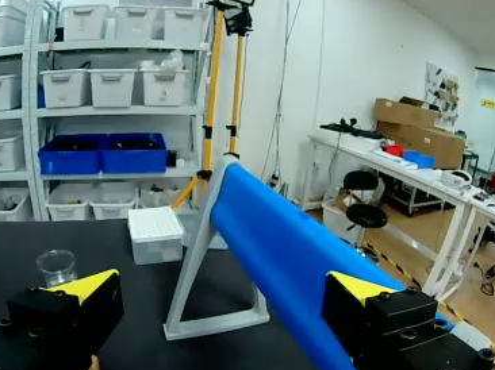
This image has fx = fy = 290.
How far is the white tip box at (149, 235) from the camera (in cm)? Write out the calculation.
True span ≈ 10.7 cm
Edge pixels: (130, 238), (184, 232)
Apparent span = √((184 - 130)² + (238 - 232)²) = 54 px
Depth = focal length × true span / apparent span = 290 × 10.7 / 54 = 57.5 cm
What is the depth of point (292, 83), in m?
2.555
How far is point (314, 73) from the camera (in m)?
2.600
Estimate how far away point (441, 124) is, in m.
3.476
